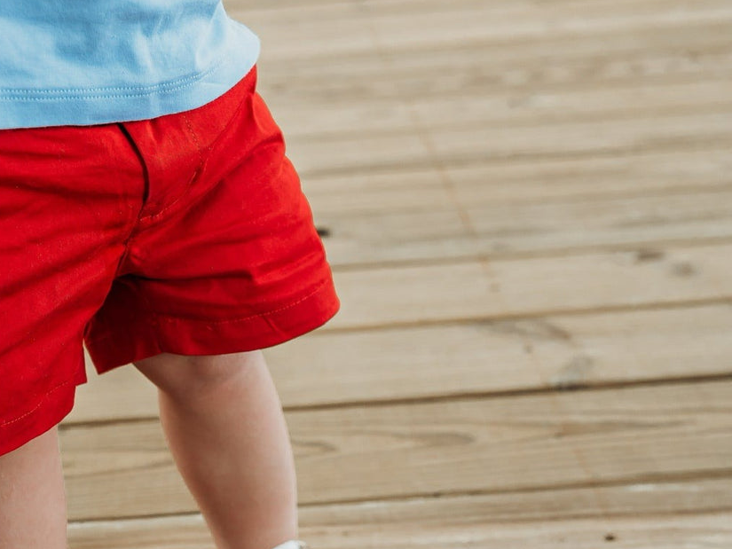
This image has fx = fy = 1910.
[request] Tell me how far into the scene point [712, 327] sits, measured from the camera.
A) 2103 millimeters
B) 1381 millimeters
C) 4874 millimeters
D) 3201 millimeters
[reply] B
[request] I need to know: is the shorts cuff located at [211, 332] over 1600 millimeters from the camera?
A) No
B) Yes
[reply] A
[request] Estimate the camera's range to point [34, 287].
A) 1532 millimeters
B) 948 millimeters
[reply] B
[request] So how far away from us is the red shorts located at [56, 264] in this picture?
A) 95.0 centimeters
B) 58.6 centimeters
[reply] A
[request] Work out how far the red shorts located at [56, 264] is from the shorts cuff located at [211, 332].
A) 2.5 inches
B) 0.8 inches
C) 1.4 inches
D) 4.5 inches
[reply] D
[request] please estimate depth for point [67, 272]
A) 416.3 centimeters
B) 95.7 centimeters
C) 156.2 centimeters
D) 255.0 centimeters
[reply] B
